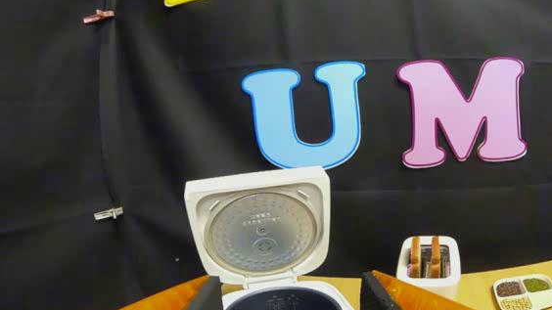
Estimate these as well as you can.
Prompt: Give the 3D distance separating the spot at <45, 213> and the spot at <488, 186>. Use a full sentence.
Response: A straight line from the spot at <45, 213> to the spot at <488, 186> would be 121.8 centimeters long.

Prompt: Give the 3D distance separating the spot at <458, 125> and the spot at <333, 253>. Use a full sentence.
Response: A straight line from the spot at <458, 125> to the spot at <333, 253> would be 52.5 centimeters long.

Prompt: Give the 3D distance separating the spot at <261, 80> and the spot at <122, 129>. Use a full sentence.
Response: A straight line from the spot at <261, 80> to the spot at <122, 129> would be 49.5 centimeters long.

Prompt: Camera-to-spot at <261, 80> range? Use a full sentence.
Response: The spot at <261, 80> sits 81.4 centimeters from the camera.

Prompt: Tell me the distance between the camera and the spot at <160, 110>. Use a full sentence.
Response: The photo places the spot at <160, 110> at a depth of 89.8 centimeters.

Prompt: Checking: how far is the spot at <45, 213> from my camera right now? Use a full sentence.
Response: Seen from the camera, the spot at <45, 213> lies at a depth of 70.7 centimeters.

Prompt: Is the spot at <488, 186> farther from the camera than the spot at <122, 129>, or is it the other way around? Use a full sentence.
Response: Comparing the spot at <488, 186> with the spot at <122, 129>, the object at greater depth is the spot at <122, 129>.

